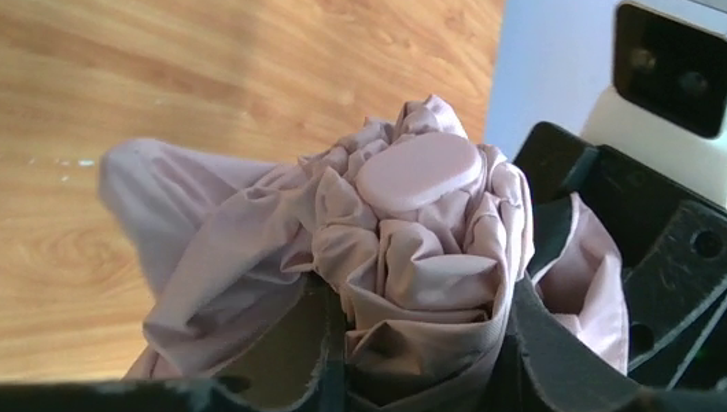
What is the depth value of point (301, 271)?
approx. 12.3 cm
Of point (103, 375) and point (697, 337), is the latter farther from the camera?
no
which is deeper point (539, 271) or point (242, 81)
point (242, 81)
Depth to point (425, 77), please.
approx. 62.8 cm
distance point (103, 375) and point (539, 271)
approx. 27.2 cm
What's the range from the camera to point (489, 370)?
approx. 10.3 cm
